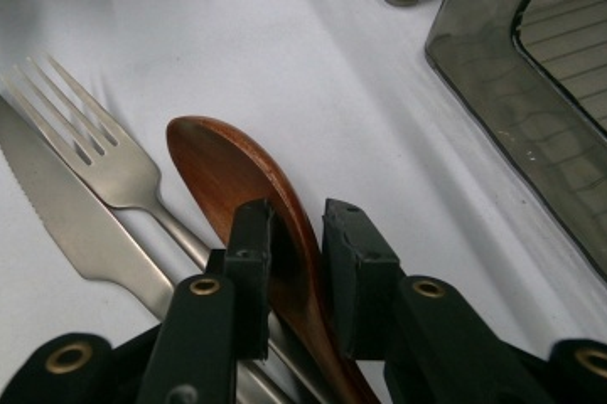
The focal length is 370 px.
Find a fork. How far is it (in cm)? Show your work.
Position in the image: (108, 160)
Endpoints: (89, 186), (134, 141)
Size in pixels = sqrt((134 - 89)**2 + (186 - 141)**2) = 64 px
Actual size ~ 2.3 cm
Depth = focal length * actual size / size in pixels = 370 * 2.3 / 64 = 13.3 cm
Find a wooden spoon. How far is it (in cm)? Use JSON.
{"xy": [231, 172], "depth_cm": 9.6}
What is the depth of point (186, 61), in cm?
15.9
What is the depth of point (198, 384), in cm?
4.5
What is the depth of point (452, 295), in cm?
6.3
